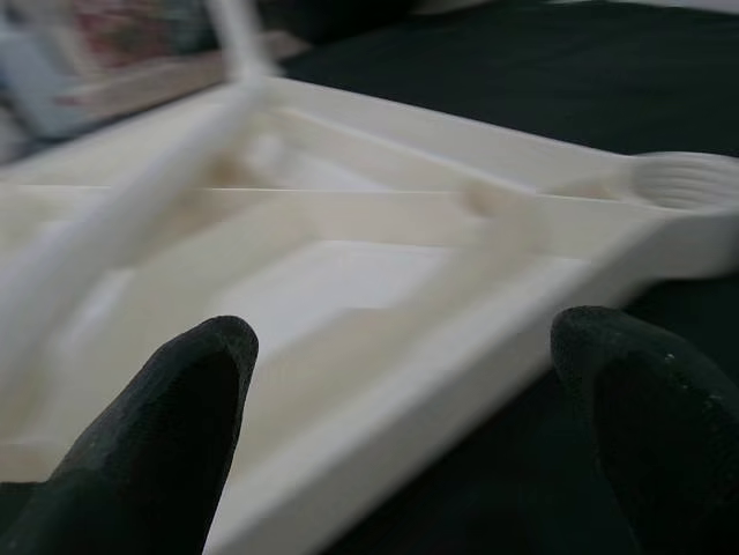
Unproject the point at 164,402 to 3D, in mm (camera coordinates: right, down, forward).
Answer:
(-29, 18, 66)

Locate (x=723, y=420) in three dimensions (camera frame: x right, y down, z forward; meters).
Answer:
(0.046, 0.018, 0.060)

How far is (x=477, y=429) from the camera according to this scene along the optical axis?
15.0 centimetres

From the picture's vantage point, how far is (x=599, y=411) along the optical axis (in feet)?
0.272

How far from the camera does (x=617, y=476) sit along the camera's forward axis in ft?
0.259

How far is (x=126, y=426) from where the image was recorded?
0.061m

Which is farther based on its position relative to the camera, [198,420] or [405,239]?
[405,239]

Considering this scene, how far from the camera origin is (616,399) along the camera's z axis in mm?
78

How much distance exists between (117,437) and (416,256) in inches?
6.97

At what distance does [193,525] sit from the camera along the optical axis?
7.0cm

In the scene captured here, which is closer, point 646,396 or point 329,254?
point 646,396

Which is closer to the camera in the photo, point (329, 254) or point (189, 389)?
point (189, 389)

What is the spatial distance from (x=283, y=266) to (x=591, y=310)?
0.177 meters

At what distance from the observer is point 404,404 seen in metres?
0.128

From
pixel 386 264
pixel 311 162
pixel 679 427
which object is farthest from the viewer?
pixel 311 162

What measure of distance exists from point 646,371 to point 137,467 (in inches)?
2.88

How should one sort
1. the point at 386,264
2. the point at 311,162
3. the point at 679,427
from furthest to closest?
the point at 311,162 > the point at 386,264 > the point at 679,427

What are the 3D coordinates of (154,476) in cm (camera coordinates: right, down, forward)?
(-2.9, 2.6, 6.1)

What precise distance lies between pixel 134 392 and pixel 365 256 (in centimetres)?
17.3

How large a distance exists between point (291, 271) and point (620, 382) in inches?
7.30

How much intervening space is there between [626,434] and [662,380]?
14 millimetres

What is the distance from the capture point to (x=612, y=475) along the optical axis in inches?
3.16

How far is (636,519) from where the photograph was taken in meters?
0.074
